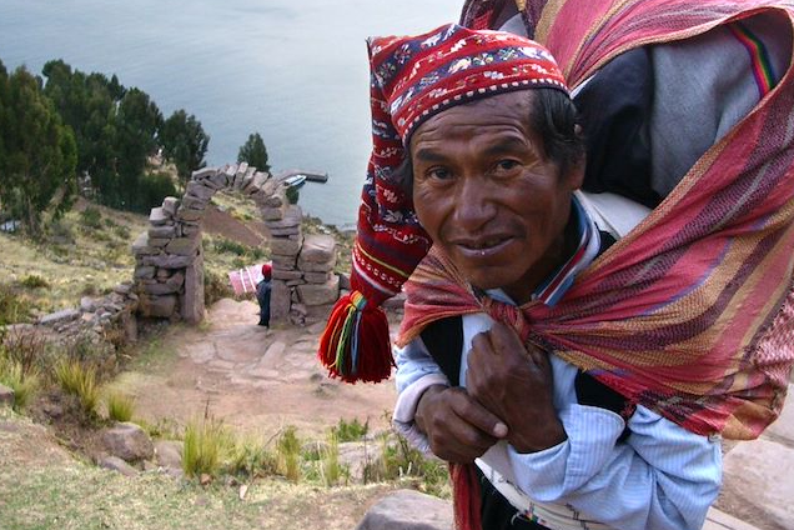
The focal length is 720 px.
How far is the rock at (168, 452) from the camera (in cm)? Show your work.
Opposite edges: (168, 440), (168, 469)
Physical size ≈ 21.1 cm
Size in the image = 469 - 440 = 29 px
Distance = focal length × physical size / size in the image = 720 × 21.1 / 29 = 523.9 cm
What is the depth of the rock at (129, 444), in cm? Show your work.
Opposite edges: (99, 444), (153, 445)
Physical size ≈ 37.6 cm
Size in the image = √((153 - 99)² + (445 - 444)²) = 54 px
Distance = focal length × physical size / size in the image = 720 × 37.6 / 54 = 501.3 cm
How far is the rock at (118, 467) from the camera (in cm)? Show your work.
Opposite edges: (99, 460), (138, 474)
Physical size ≈ 24.8 cm
Size in the image = √((138 - 99)² + (474 - 460)²) = 41 px
Distance = focal length × physical size / size in the image = 720 × 24.8 / 41 = 435.5 cm
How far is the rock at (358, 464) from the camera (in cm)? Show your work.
Opposite edges: (337, 456), (379, 456)
Physical size ≈ 27.5 cm
Size in the image = 379 - 337 = 42 px
Distance = focal length × physical size / size in the image = 720 × 27.5 / 42 = 471.4 cm
